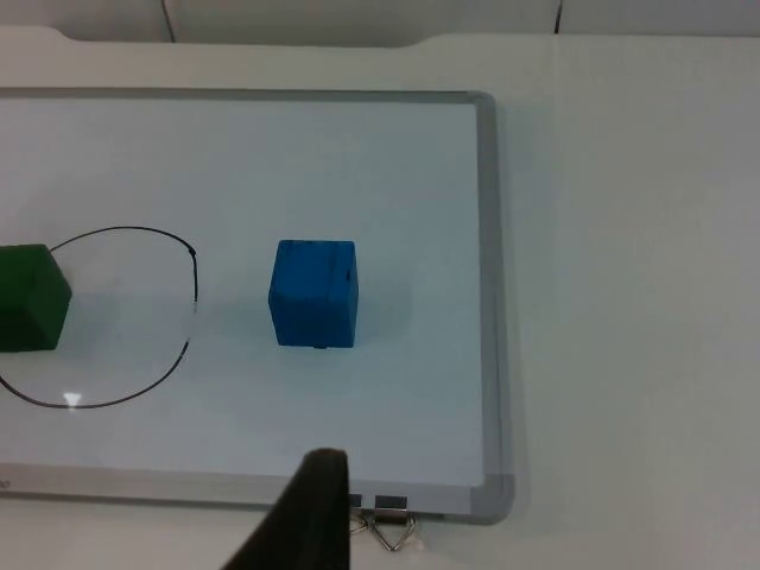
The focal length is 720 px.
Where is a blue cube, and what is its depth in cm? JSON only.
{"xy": [312, 291], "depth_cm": 43.1}
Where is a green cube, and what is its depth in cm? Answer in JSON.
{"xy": [31, 297], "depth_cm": 44.2}
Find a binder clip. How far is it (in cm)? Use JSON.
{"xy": [386, 524], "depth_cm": 39.8}
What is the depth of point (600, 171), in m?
0.573
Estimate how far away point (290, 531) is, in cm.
8.9
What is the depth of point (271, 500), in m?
0.404
